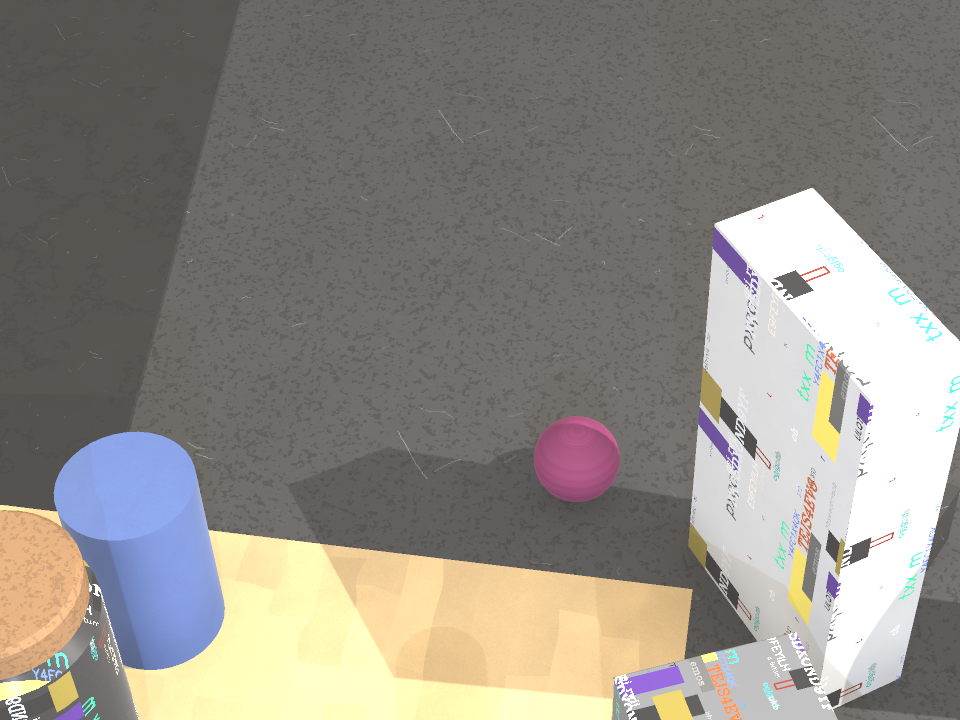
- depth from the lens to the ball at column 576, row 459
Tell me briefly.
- About 76.3 centimetres.
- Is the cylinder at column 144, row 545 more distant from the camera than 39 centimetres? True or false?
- true
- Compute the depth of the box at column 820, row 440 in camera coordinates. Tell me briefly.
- Depth: 62.1 centimetres.
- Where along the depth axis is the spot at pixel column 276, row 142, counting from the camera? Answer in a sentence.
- The camera is 96.4 centimetres from the spot at pixel column 276, row 142.
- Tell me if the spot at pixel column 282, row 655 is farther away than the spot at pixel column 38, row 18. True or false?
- false
